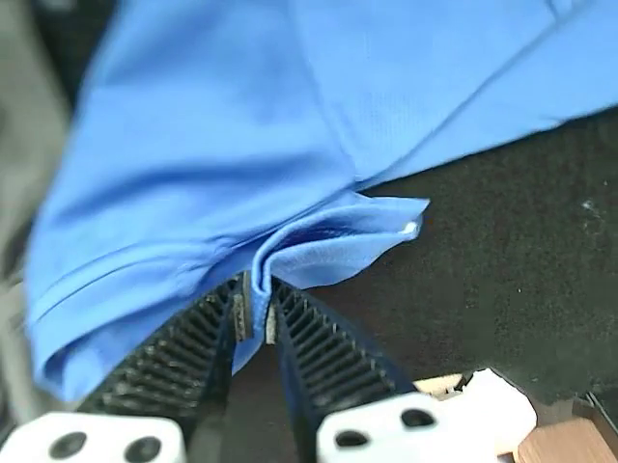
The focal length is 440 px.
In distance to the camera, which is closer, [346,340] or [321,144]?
[346,340]

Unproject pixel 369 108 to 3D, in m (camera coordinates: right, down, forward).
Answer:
(0.027, -0.045, 0.169)

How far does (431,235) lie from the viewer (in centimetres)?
20.9

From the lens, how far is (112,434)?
0.072m

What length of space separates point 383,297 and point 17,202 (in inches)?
7.02

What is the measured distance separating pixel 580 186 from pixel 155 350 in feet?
0.627

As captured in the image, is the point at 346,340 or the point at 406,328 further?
the point at 406,328

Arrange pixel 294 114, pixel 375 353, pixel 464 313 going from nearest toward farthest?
pixel 375 353 → pixel 294 114 → pixel 464 313

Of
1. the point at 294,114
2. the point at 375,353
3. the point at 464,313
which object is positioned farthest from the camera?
the point at 464,313

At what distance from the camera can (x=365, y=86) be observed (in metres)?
0.168

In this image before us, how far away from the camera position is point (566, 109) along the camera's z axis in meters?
0.177

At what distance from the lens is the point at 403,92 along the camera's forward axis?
0.168m

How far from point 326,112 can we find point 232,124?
36 millimetres

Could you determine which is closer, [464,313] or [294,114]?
[294,114]

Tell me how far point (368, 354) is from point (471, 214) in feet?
0.428

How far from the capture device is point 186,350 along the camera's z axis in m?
0.097

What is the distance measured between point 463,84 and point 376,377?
125 mm

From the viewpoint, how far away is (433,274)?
22.0cm

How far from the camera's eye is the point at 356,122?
0.170 metres

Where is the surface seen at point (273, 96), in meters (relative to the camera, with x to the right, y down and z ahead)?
(-0.009, -0.049, 0.167)

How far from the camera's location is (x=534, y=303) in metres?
0.229

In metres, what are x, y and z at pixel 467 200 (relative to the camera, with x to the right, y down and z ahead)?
(0.077, -0.011, 0.201)

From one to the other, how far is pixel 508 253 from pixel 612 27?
10.3 centimetres
